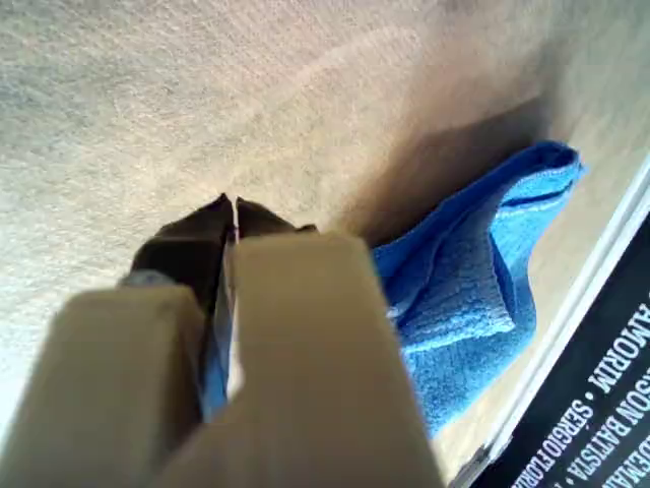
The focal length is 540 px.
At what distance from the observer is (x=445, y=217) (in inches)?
7.11
